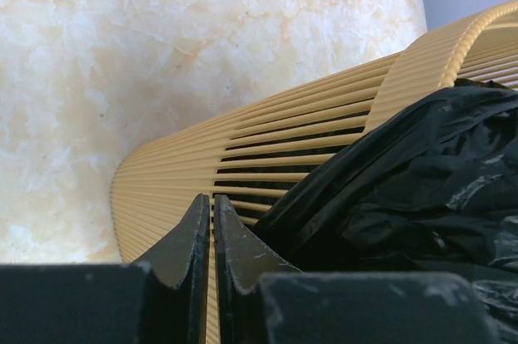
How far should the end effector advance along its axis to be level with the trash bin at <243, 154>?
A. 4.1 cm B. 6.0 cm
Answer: A
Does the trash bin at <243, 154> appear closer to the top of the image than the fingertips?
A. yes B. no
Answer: A
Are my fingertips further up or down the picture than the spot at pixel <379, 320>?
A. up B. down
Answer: A
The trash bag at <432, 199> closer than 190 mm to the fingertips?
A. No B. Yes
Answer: B
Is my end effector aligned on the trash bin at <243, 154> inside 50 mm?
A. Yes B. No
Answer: A
